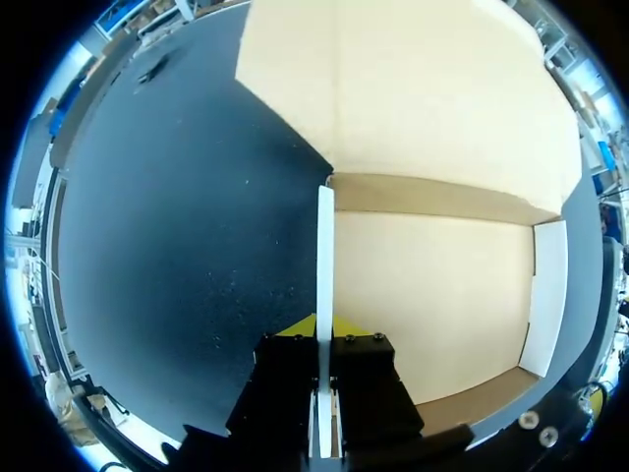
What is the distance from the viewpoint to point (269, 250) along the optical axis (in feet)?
0.393

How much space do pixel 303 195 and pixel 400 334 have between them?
0.346ft

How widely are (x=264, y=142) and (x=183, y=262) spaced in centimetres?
10.1

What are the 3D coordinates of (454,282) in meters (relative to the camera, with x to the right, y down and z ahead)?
(0.088, 0.027, 0.117)

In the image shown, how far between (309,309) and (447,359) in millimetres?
108

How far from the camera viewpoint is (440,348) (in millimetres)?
113

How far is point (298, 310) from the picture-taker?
0.383 ft

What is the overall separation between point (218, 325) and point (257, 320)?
0.095 ft

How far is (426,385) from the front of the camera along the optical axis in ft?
0.362

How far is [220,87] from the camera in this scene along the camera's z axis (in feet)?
0.435

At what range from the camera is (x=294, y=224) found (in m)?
0.121

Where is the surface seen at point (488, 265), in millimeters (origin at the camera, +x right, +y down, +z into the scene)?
(123, 16, 117)

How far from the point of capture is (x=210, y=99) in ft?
0.431

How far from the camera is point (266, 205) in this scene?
12.2 cm

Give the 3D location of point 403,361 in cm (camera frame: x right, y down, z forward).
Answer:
(5.2, 7.7, 11.2)

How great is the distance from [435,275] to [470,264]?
3.2 cm

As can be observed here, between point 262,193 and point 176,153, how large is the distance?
9.4 centimetres

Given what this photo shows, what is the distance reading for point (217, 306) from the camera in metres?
0.117
